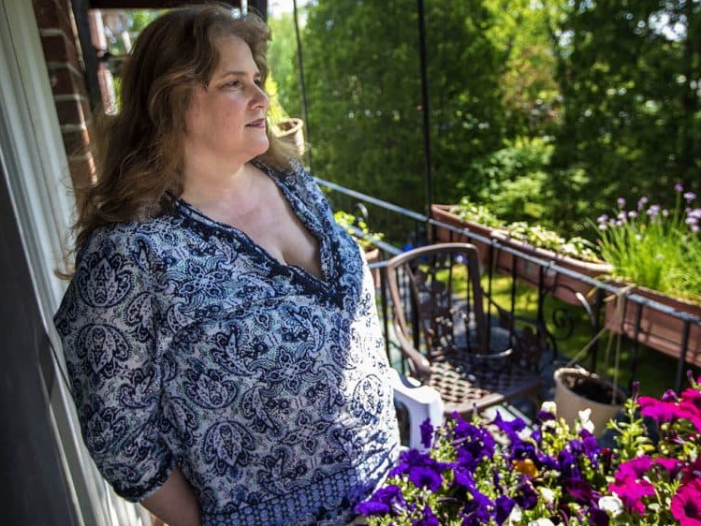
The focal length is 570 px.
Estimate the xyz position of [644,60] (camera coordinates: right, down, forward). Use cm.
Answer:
(244, -168, 462)

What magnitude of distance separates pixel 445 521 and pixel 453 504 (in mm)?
40

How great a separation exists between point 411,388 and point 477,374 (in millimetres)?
954

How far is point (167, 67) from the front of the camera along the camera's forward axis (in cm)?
109

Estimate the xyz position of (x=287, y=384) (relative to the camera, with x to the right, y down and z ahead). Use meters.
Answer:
(-0.12, 0.23, 1.07)

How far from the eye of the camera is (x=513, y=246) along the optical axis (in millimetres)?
3556

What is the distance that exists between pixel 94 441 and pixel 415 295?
191 centimetres

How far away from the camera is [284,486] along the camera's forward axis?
3.66 ft

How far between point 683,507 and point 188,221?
935mm

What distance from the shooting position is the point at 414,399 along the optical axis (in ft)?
5.42

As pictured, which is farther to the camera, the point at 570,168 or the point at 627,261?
the point at 570,168

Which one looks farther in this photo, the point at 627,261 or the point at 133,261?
the point at 627,261

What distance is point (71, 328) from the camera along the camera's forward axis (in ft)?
3.15

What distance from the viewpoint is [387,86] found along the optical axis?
786 cm

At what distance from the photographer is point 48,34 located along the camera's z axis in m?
1.76

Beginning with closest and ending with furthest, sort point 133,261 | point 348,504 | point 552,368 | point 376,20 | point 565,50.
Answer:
point 133,261 → point 348,504 → point 552,368 → point 565,50 → point 376,20

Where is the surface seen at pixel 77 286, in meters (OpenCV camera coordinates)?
(-0.45, 0.04, 0.97)

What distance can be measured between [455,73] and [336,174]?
231 centimetres

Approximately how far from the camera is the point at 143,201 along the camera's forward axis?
1.05m

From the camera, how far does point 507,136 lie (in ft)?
25.8

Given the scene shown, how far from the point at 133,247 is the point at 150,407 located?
0.91ft

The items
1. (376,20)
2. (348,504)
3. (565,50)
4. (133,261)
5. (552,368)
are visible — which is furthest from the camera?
(376,20)

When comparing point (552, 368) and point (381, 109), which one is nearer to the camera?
point (552, 368)
